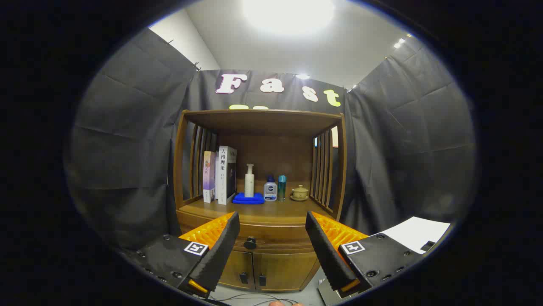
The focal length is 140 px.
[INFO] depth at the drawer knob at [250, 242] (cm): 33
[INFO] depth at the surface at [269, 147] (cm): 75
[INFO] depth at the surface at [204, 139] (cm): 57
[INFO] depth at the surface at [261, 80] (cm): 136
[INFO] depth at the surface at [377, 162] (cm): 91
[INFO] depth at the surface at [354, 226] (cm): 89
